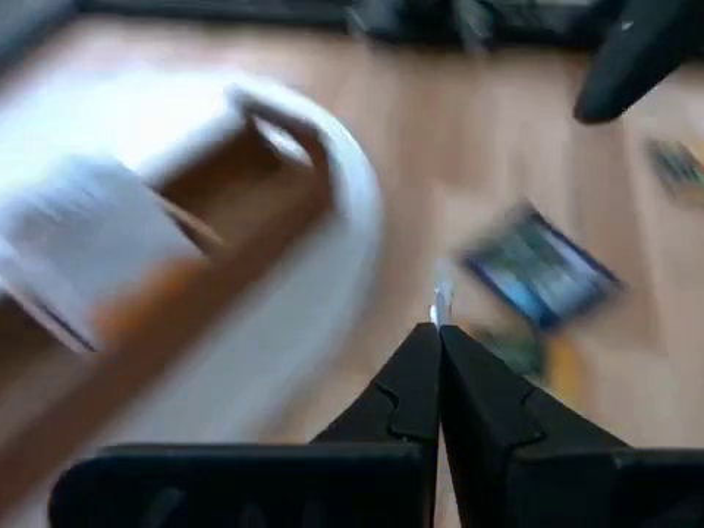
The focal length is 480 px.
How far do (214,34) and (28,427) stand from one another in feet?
1.38

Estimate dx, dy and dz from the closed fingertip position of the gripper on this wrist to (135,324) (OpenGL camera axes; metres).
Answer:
(-0.119, -0.008, -0.117)

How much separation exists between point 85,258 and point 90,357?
1.70 inches

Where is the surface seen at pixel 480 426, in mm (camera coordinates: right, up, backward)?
(19, -24, -68)

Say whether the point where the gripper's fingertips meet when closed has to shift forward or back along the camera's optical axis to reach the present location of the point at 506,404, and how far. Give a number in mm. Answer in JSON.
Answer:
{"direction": "back", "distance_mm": 41}

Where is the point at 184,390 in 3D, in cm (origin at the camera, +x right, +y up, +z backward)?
(-8.5, -6.5, -25.2)

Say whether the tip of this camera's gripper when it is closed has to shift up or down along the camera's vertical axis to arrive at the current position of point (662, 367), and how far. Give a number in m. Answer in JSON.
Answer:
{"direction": "down", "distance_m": 0.034}

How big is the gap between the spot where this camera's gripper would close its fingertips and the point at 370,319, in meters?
0.16

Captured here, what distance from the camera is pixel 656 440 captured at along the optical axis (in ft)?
0.69

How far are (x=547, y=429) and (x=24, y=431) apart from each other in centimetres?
21.5

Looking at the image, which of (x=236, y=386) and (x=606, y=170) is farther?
(x=606, y=170)

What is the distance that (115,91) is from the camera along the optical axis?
17.27 inches

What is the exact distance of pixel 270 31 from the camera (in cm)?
49.3

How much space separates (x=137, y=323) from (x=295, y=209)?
0.331 feet

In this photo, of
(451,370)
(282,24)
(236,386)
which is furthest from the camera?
(282,24)

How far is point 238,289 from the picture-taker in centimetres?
26.6

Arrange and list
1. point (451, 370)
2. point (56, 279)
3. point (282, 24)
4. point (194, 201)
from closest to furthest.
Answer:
point (451, 370), point (56, 279), point (194, 201), point (282, 24)

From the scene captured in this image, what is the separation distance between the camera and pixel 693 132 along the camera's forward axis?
1.098 feet

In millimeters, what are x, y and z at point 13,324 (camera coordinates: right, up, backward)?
(-167, -30, -253)

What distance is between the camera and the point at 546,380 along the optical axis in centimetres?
23.4

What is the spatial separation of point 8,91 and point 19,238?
0.33 metres

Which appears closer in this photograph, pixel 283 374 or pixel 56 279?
pixel 56 279

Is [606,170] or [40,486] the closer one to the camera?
[40,486]

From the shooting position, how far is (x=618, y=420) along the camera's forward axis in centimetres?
21.7

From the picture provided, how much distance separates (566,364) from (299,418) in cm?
14.0

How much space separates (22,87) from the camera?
0.46 m

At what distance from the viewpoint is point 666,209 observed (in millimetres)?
293
